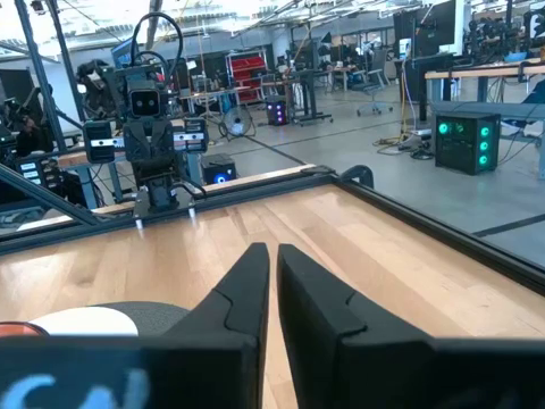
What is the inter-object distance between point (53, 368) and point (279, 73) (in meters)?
5.012

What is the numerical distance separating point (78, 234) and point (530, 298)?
2.357ft

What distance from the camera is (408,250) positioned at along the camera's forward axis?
524 millimetres

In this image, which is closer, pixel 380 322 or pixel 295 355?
pixel 380 322

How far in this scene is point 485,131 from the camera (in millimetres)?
2856

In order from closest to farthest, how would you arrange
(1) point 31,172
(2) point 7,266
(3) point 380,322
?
(3) point 380,322 → (2) point 7,266 → (1) point 31,172

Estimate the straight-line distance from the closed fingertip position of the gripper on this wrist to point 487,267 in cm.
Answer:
44.7

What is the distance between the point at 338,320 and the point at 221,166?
2530 millimetres

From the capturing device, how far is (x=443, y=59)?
3.386 metres

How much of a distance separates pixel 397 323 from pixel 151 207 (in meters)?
0.732

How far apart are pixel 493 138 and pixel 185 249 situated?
9.713ft

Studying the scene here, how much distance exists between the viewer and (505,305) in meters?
0.405

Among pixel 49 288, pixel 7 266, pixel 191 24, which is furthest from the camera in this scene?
pixel 191 24

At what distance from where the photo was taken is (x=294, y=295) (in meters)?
0.087

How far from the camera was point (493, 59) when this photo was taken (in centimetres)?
299.5

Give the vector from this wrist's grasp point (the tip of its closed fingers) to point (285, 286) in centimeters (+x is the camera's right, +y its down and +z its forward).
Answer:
(0.3, 0.3, -1.6)

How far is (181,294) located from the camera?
48.6cm

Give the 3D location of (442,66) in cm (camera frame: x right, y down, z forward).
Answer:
(150.8, -123.5, 341.5)

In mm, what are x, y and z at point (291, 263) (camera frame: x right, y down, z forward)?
(4, 14, 92)

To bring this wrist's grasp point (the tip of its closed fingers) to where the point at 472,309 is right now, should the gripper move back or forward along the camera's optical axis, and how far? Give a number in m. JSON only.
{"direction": "forward", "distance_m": 0.293}

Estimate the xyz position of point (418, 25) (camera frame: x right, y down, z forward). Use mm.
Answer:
(1385, -1711, 3625)

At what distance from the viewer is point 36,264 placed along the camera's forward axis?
2.021ft

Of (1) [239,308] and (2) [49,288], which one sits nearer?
(1) [239,308]

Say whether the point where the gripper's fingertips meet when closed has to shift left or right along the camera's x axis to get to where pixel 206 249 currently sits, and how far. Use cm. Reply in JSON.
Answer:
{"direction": "left", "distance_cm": 11.0}

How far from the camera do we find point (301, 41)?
191.48 inches

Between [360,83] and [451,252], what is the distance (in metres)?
4.952

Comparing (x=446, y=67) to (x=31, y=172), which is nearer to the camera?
(x=31, y=172)
